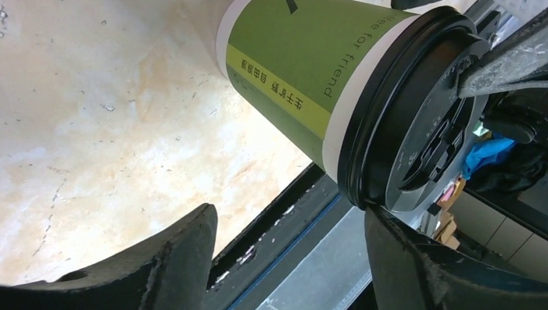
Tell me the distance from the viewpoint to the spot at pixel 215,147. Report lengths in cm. Roughly 23.3 centimeters from the viewpoint.
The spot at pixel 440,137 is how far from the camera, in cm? About 14.0 centimeters from the camera.
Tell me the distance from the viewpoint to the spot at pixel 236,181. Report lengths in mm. Roughly 268 millimeters.
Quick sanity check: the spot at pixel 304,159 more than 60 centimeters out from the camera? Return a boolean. false
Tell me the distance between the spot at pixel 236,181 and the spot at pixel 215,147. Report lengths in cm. My estimate is 4.5 centimeters.
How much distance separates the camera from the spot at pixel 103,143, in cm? 17.7 centimeters from the camera.
